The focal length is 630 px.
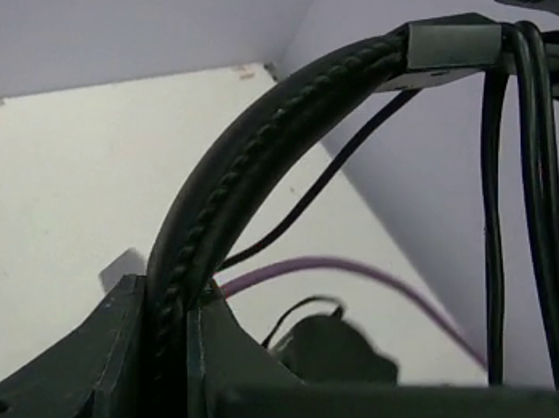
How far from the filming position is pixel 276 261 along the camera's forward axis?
2.667 feet

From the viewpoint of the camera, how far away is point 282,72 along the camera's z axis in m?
1.10

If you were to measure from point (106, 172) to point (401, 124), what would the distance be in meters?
0.42

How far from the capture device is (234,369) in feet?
0.29

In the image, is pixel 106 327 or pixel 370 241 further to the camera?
pixel 370 241

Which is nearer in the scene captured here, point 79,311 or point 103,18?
point 79,311

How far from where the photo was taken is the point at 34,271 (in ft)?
2.16

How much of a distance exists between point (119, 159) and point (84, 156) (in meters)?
0.05

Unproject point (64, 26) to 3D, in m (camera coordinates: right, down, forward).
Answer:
(-0.268, -0.229, 0.757)

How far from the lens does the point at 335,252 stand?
86.6cm

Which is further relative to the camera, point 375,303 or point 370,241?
point 370,241

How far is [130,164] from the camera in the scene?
2.657 ft

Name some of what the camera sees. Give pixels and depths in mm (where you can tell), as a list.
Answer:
- padded headband (236, 196): 116 mm
- cable (542, 196)

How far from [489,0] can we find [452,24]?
73.0cm

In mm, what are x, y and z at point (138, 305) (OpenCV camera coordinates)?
(-28, 19, 120)

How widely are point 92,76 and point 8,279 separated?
34.1cm

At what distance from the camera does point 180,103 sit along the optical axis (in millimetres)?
922

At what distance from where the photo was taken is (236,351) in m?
0.10
